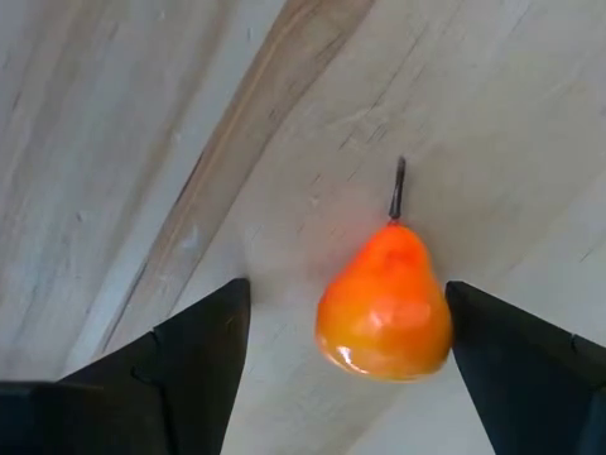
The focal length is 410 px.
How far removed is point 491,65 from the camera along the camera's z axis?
88mm

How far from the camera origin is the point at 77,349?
10.9 cm

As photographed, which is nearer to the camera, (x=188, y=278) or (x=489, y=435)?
(x=489, y=435)

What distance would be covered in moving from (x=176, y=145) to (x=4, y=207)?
0.134 ft

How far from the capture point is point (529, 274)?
0.114 m

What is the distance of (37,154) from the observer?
0.283 ft

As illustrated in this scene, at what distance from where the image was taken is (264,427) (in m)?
0.130

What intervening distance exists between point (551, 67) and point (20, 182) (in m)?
0.118

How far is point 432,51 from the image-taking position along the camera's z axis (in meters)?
0.085

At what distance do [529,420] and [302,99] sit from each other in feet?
0.242

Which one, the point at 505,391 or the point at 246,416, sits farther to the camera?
the point at 246,416

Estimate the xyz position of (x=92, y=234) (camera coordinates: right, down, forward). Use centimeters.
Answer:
(-4.9, 0.2, 9.5)

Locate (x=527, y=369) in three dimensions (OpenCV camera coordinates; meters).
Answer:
(0.038, 0.024, 0.069)

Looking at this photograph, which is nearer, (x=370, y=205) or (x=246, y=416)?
(x=370, y=205)

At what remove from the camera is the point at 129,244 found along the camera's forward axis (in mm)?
97

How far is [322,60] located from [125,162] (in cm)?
4.7

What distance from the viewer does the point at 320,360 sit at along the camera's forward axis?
12.0 cm
